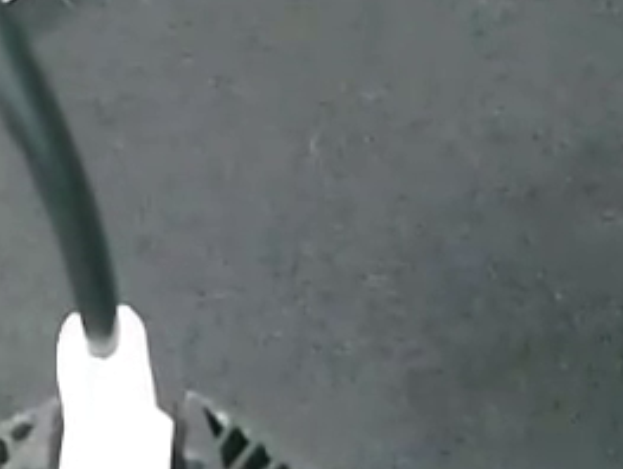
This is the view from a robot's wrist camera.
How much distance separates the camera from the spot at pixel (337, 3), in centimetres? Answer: About 25.7 cm.
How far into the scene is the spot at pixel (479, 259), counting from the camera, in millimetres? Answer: Depth: 229 mm.
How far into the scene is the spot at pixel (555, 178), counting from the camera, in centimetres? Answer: Depth: 23.4 cm.
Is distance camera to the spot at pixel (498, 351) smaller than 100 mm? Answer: no
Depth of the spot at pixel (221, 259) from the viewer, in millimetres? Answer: About 236 mm.
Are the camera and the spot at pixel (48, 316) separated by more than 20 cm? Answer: yes
